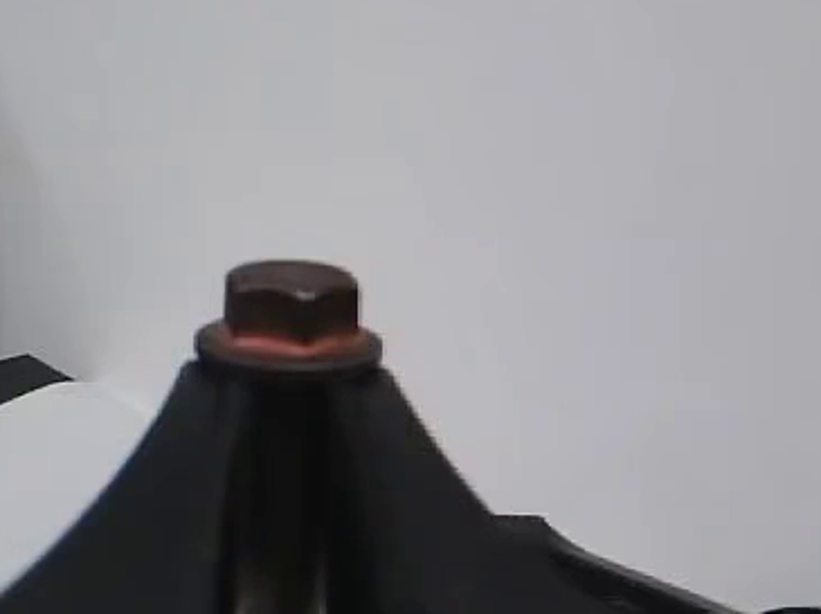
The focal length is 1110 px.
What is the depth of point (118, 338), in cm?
81.0
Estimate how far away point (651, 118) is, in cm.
60.6
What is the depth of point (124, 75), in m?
0.797
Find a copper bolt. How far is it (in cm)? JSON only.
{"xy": [286, 320], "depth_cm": 11.2}
